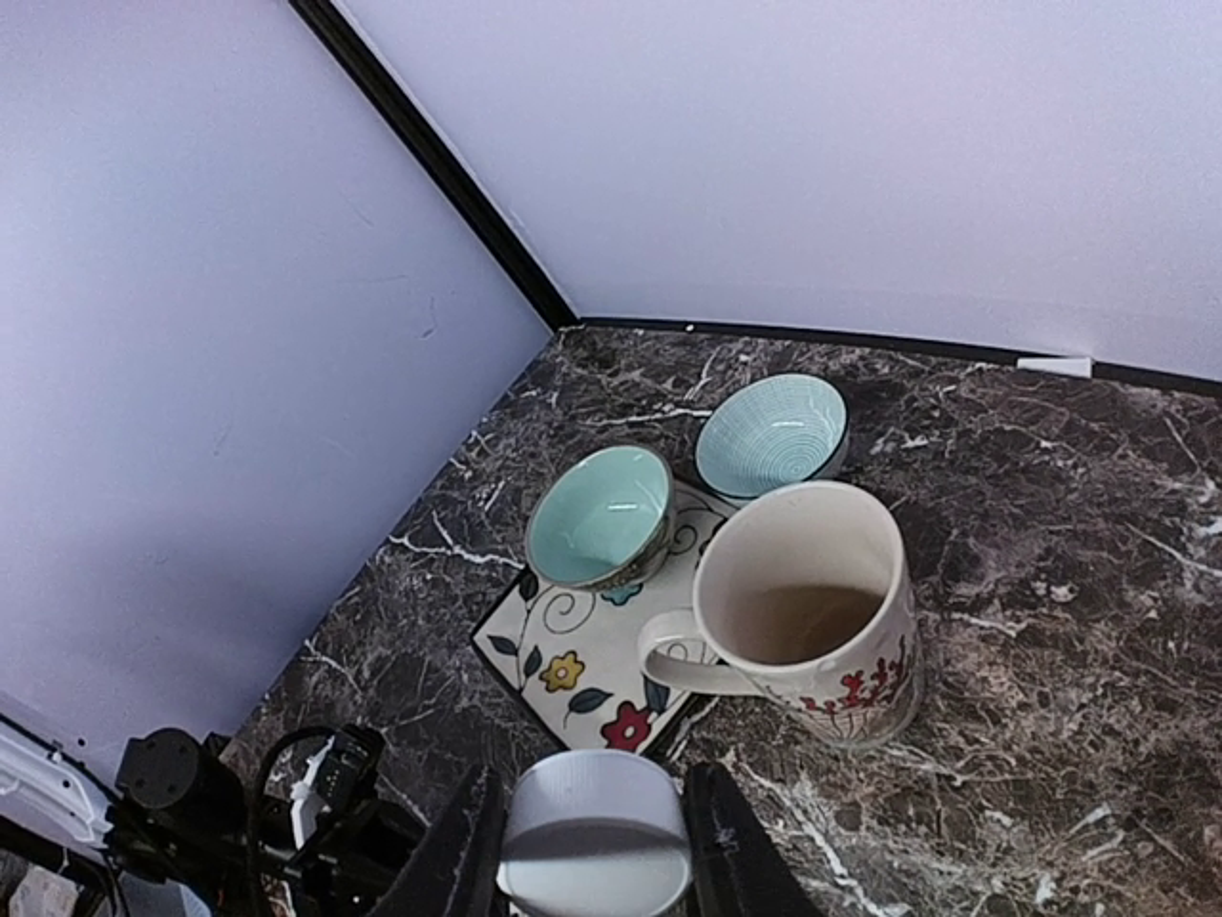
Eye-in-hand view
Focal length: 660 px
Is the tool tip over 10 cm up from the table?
Yes
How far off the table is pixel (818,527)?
11.3 cm
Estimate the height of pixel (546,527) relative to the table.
6.5 cm
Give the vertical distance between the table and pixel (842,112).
19.6 cm
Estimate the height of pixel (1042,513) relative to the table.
0.0 cm
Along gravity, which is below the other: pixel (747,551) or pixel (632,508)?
Pixel (632,508)
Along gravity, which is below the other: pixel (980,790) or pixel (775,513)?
Pixel (980,790)
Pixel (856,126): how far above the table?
18.4 cm
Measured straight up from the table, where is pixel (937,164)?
14.9 cm
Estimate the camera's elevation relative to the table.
36.0 cm
